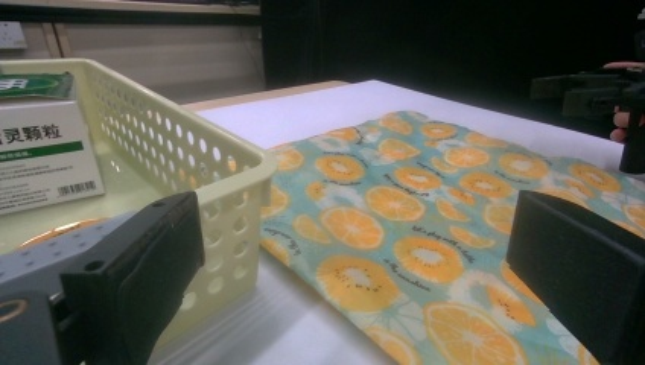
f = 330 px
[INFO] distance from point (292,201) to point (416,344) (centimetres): 14.2
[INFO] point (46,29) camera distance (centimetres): 113.0
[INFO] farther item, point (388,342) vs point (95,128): point (95,128)
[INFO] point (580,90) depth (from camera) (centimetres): 34.7
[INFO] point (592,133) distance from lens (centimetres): 52.8
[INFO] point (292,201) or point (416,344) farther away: point (292,201)
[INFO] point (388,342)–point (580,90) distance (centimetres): 34.6
